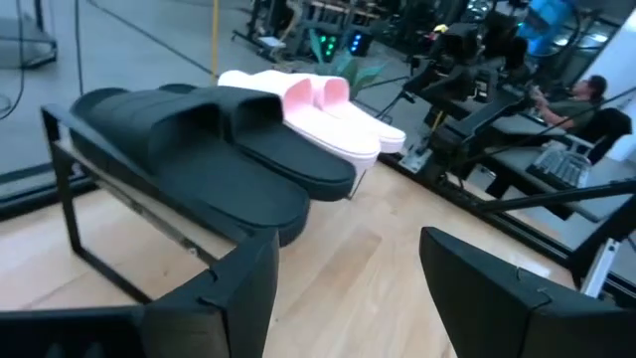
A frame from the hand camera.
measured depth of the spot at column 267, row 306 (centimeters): 8.9
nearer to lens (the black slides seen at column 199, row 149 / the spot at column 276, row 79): black slides seen at column 199, row 149
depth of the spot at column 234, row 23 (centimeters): 468.0
